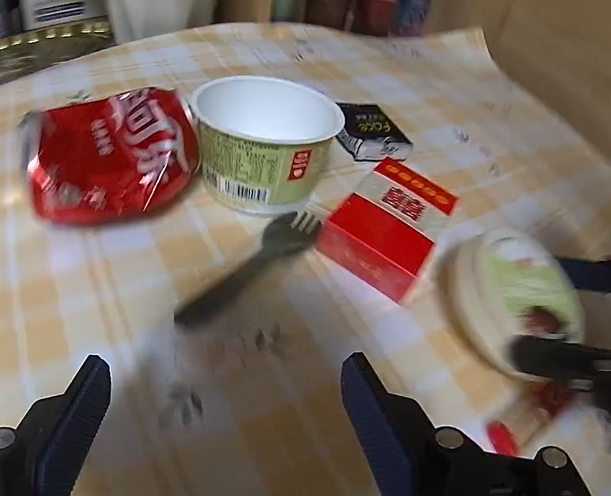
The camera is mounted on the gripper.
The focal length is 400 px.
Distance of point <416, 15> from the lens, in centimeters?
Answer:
Maybe 65.6 cm.
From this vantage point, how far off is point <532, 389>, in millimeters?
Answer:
About 189 mm from the camera.
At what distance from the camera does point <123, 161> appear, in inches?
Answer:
I'd estimate 7.7 in.
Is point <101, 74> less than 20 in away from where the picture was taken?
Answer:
Yes
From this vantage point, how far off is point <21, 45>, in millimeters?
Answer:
Close to 413 mm.
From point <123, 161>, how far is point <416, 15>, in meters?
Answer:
Straight line: 0.686 m.
